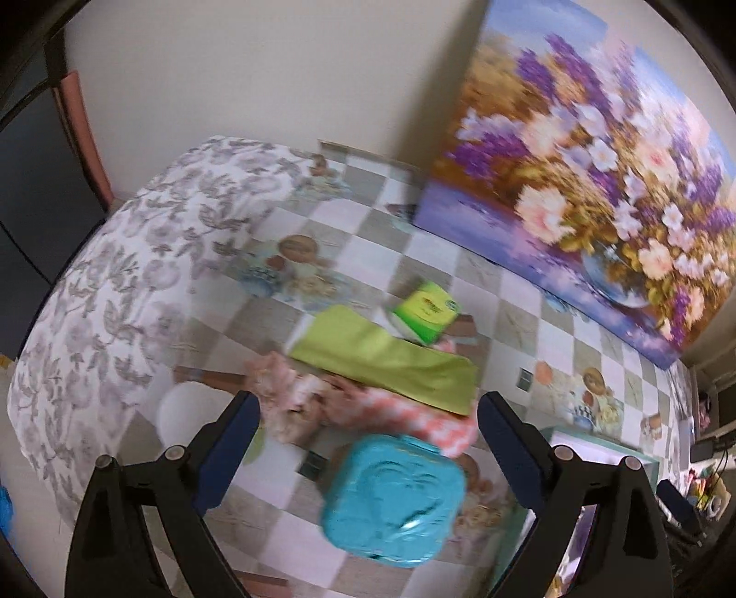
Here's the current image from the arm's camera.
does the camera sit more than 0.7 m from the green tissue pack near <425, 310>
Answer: nope
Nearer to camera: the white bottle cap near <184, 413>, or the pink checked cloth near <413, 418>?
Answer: the white bottle cap
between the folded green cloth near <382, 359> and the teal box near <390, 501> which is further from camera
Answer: the folded green cloth
